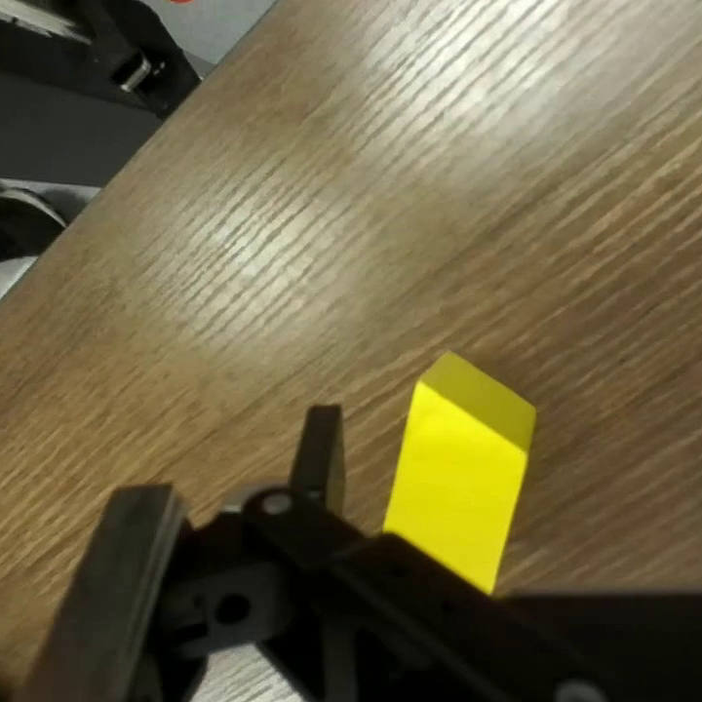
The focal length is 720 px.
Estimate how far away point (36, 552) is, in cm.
24.2
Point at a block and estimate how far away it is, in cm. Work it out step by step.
Pixel: (461, 474)
Opposite edges: (399, 453), (522, 487)
Size in pixels = √((522 - 399)² + (487 - 453)²) = 128 px
Real size ≈ 2.9 cm
Depth = focal length × real size / size in pixels = 720 × 2.9 / 128 = 16.3 cm
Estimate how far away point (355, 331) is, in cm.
20.5
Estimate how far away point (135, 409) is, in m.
0.225
